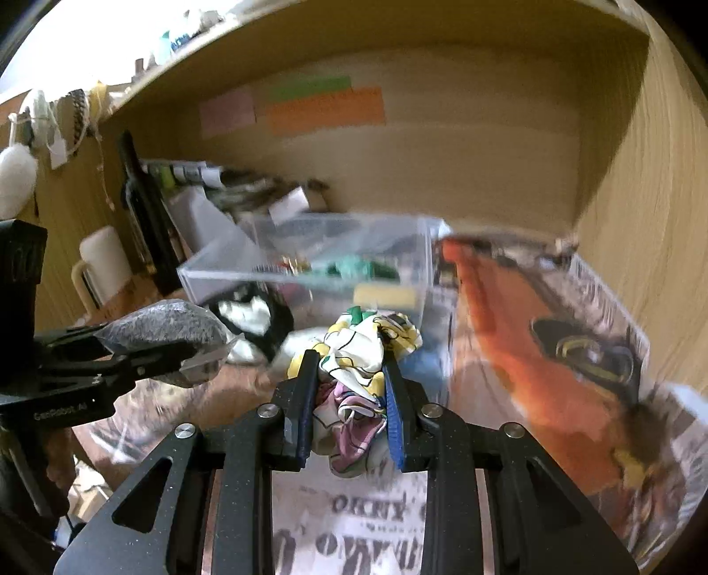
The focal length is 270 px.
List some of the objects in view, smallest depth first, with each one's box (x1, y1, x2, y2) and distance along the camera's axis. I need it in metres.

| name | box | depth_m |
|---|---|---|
| yellow sponge | [353, 283, 418, 310] | 0.214 |
| green cloth | [312, 256, 400, 280] | 0.272 |
| dark glass bottle | [119, 131, 185, 296] | 0.348 |
| orange sticky note | [266, 88, 385, 136] | 0.351 |
| green sticky note | [269, 76, 351, 103] | 0.357 |
| clear plastic box | [179, 214, 444, 329] | 0.376 |
| pink sticky note | [199, 87, 256, 139] | 0.405 |

